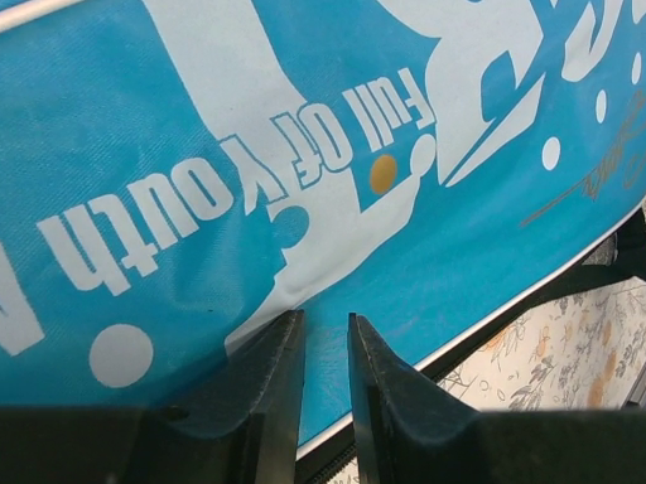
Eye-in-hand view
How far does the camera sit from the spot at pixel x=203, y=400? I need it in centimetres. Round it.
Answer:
8 cm
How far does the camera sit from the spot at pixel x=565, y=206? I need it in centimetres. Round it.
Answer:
26 cm
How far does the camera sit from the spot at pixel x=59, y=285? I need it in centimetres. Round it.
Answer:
10 cm
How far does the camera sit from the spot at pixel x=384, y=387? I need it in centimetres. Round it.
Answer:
9 cm
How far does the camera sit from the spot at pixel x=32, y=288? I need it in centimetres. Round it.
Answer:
10 cm
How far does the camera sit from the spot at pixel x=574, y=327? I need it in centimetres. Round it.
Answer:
36 cm
